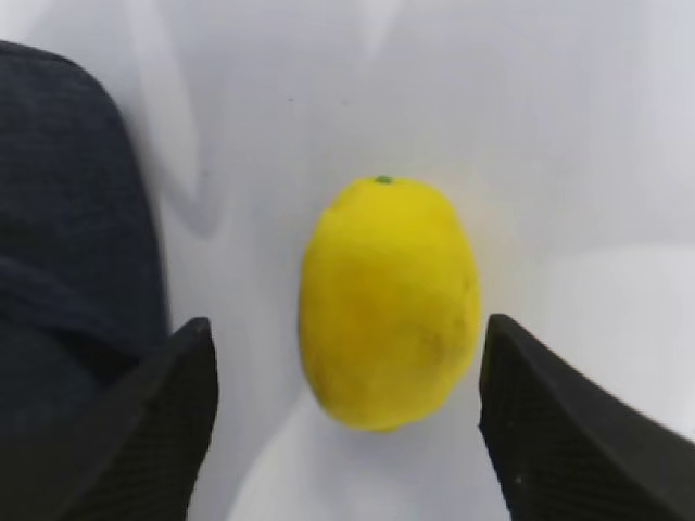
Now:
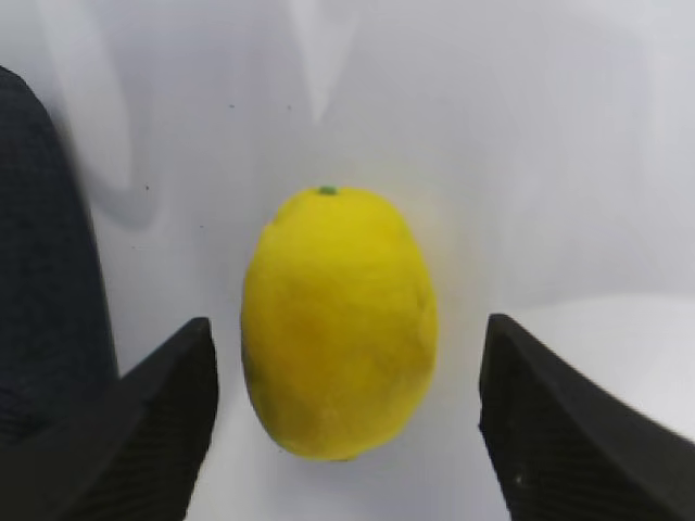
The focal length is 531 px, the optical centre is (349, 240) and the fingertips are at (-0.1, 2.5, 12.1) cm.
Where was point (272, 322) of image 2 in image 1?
[328, 300]
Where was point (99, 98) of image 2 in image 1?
[171, 96]
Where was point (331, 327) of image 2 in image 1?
[384, 306]
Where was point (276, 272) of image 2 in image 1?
[333, 254]
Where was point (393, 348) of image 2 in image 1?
[438, 326]
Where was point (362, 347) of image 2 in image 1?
[410, 324]
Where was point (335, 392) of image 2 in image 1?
[382, 365]
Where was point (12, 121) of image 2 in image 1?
[91, 114]
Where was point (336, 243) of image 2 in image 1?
[392, 229]
